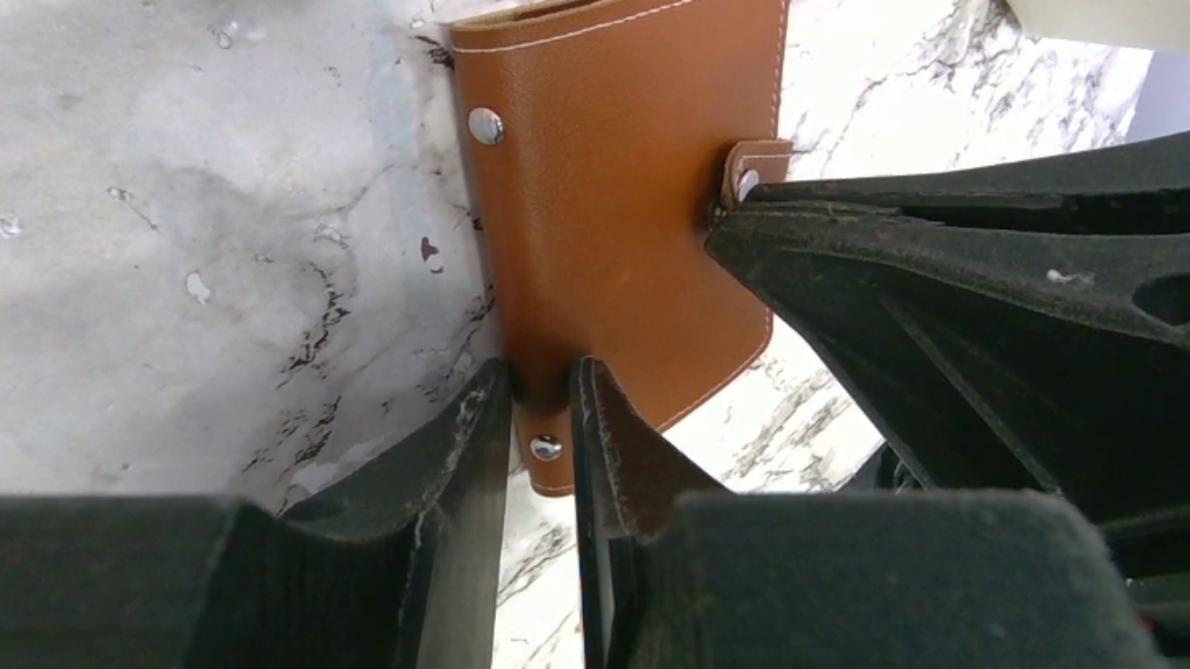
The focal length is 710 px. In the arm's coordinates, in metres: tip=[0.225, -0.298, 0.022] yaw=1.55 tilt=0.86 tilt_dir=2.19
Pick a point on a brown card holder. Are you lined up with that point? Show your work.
Brown card holder: at (622, 74)
Spot straight below the gripper: (545, 373)
Error right in the image: about 0.014 m
Error up in the image: about 0.060 m
Image right, in the arm's axes = (cos(yaw), sin(yaw)) = (cos(1.55), sin(1.55)) = (0.021, 1.000)
Image up, in the arm's axes = (-sin(yaw), cos(yaw)) = (-1.000, 0.021)
Move = error right * image right + error up * image up = 0.014 * (0.021, 1.000) + 0.060 * (-1.000, 0.021) = (-0.060, 0.015) m
New position = tip + move = (0.225, -0.298) + (-0.060, 0.015) = (0.165, -0.283) m
Length of the move = sqrt((-0.060)^2 + 0.015^2) = 0.062 m
Lined up (within 0.02 m)? 0.062 >= 0.02, so no
